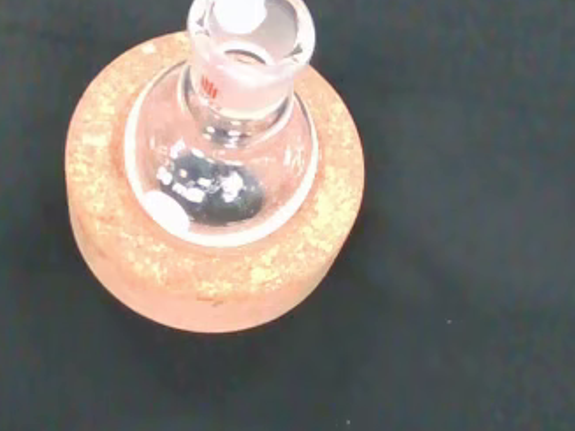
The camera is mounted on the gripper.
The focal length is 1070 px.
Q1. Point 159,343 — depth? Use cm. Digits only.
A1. 28.9

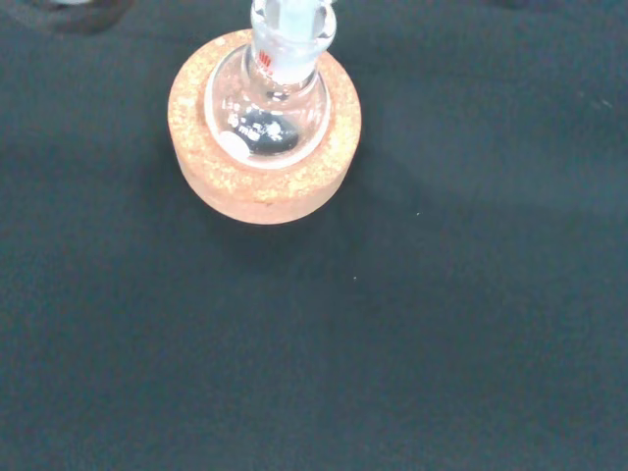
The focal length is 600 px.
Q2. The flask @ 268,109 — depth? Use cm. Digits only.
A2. 22.5

